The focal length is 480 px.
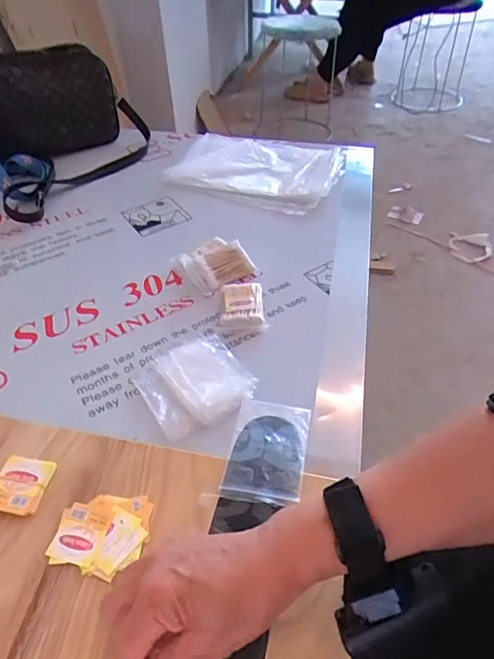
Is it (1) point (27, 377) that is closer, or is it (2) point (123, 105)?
(1) point (27, 377)

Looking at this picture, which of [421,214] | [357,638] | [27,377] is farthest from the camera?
[421,214]

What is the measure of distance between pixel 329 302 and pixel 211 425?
0.260 m

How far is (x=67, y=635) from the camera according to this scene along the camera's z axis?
0.319 metres

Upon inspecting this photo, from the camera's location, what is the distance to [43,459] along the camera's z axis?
41.5cm

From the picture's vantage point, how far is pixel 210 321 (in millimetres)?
625

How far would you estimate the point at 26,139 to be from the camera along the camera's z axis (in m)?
0.925

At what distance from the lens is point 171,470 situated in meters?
0.409

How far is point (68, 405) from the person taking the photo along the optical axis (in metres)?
0.535

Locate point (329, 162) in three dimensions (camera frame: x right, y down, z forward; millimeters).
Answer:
(156, -314, 901)

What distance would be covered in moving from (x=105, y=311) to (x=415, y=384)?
0.744 metres

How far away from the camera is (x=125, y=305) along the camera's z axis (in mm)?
651

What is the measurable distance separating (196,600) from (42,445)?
228mm

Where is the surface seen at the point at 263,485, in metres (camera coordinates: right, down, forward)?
(0.014, 0.129, 0.395)

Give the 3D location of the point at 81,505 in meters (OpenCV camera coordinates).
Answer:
(-0.134, 0.142, 0.388)

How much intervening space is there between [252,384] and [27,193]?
569mm

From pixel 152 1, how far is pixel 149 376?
1.217m

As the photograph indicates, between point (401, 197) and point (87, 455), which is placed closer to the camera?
point (87, 455)

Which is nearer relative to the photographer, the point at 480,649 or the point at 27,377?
the point at 480,649

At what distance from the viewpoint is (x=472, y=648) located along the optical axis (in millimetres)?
320

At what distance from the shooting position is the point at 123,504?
38.8 cm

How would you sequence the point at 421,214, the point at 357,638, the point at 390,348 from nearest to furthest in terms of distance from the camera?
the point at 357,638 < the point at 390,348 < the point at 421,214

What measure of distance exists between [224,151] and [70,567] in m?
0.798
